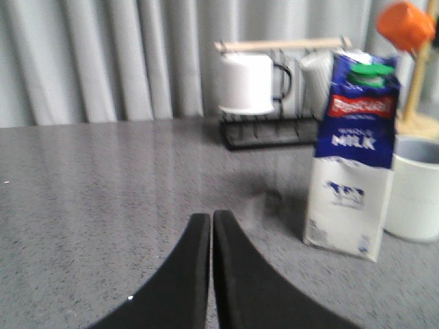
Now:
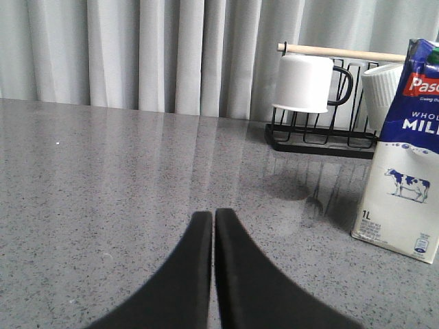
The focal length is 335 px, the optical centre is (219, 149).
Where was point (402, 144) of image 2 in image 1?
[335, 159]
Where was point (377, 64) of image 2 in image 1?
[315, 51]
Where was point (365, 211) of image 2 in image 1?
[312, 220]
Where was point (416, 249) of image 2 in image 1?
[360, 250]
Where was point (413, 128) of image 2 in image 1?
[342, 143]
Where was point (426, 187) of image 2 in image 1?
[361, 195]
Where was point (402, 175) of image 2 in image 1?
[339, 186]
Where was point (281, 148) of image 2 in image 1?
[235, 148]
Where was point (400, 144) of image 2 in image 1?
[334, 159]
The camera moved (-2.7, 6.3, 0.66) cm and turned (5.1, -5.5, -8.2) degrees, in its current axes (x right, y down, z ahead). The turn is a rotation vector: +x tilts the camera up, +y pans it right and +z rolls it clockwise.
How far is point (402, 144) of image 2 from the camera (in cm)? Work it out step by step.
In image 1: (335, 159)
Lens distortion: small
With the camera's turn undone = (335, 159) rotated by (-5.1, 5.5, 8.2) degrees = (369, 210)
Disparity in y = 210 - 144 = 66 px
Pixels from centre = 210 - 149 = 61 px
Depth = (focal length * move down - pixels from centre * move ahead) / disparity = (335 * 6.3 - 61 * 0.66) / 66 = (2110.5 - 40.26) / 66 = 2070.24 / 66 = 31.4 cm
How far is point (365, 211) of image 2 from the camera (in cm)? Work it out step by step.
In image 1: (312, 220)
Lens distortion: small
With the camera's turn undone = (312, 220) rotated by (-5.1, 5.5, 8.2) degrees = (336, 270)
Disparity in y = 270 - 211 = 59 px
Pixels from centre = 270 - 149 = 121 px
Depth = (focal length * move down - pixels from centre * move ahead) / disparity = (335 * 6.3 - 121 * 0.66) / 59 = (2110.5 - 79.86) / 59 = 2030.64 / 59 = 34.4 cm
